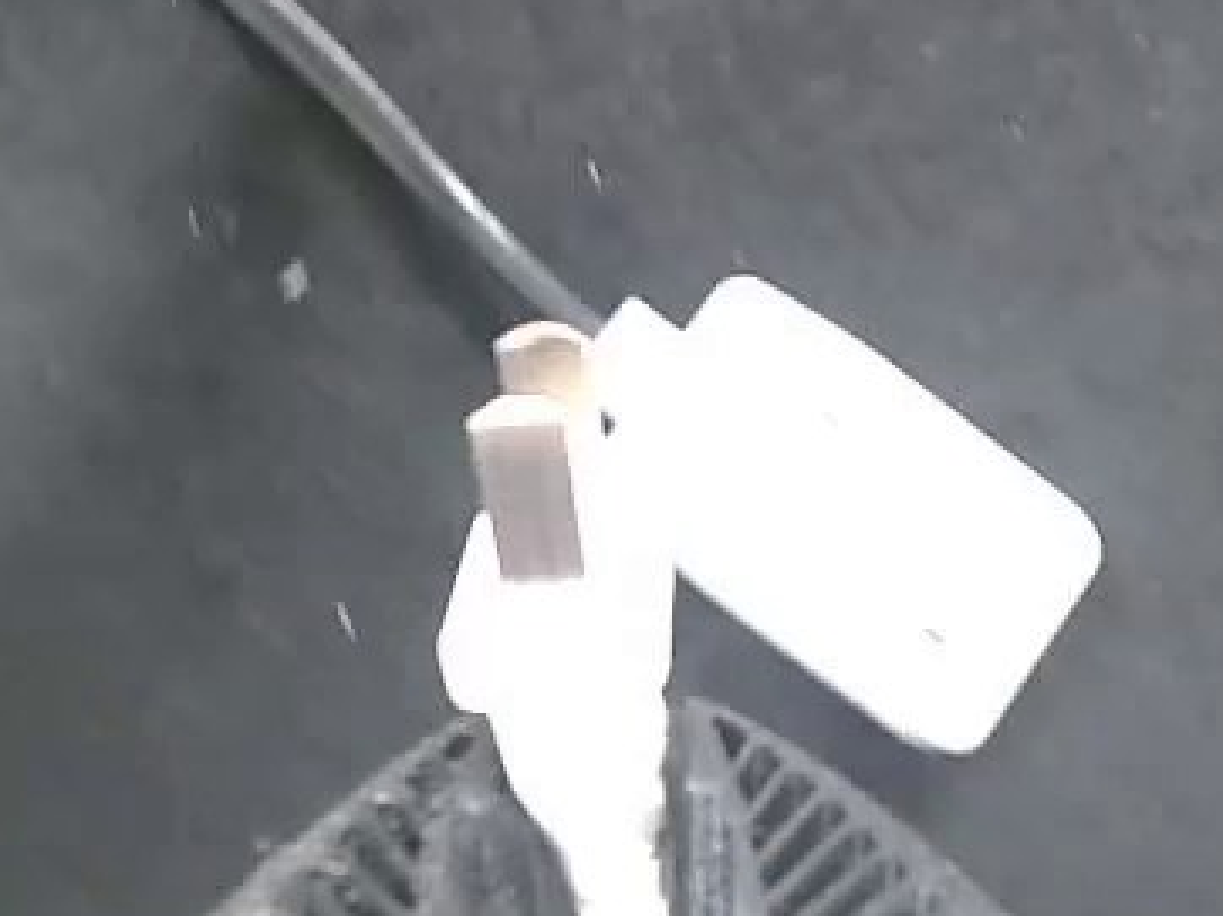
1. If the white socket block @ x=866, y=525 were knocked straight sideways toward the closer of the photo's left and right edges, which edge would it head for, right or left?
right
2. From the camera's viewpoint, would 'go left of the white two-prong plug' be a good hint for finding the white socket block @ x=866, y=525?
no
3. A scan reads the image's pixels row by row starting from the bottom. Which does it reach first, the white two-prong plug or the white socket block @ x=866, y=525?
the white two-prong plug
